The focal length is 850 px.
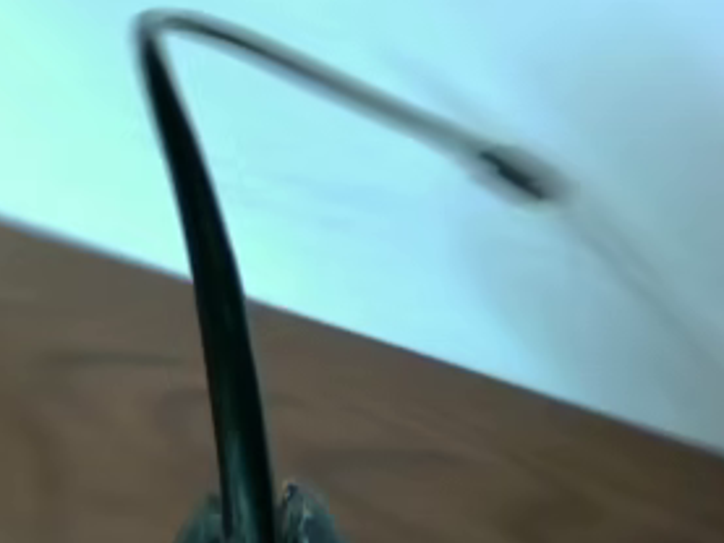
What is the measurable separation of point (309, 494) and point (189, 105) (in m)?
0.258

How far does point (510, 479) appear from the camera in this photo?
56.6cm

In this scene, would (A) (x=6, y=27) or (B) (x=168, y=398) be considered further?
(B) (x=168, y=398)

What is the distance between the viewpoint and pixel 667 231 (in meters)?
0.460

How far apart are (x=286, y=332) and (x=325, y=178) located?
6.31 inches

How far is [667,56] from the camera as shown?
0.383m

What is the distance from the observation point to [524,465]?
573mm

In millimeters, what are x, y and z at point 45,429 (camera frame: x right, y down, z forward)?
(-220, 110, 565)

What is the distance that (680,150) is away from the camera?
0.419 metres

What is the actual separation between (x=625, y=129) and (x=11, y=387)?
17.14 inches

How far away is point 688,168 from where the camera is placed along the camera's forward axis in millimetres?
425

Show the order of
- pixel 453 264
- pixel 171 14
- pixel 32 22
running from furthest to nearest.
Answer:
pixel 453 264
pixel 32 22
pixel 171 14

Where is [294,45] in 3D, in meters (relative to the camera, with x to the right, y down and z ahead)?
(-0.036, -0.115, 0.432)

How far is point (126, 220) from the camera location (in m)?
0.598

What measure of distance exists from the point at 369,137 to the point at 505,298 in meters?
0.142

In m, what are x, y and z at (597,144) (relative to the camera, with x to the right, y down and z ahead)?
(0.111, -0.061, 0.429)

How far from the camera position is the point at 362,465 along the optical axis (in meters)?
0.565

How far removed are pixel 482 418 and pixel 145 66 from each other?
0.320m

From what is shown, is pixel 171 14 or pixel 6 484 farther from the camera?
pixel 6 484

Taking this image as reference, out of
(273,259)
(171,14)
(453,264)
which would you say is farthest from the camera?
(273,259)

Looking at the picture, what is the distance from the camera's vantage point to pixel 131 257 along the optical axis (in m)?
0.635

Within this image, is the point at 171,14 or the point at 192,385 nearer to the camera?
the point at 171,14

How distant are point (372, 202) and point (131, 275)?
236mm
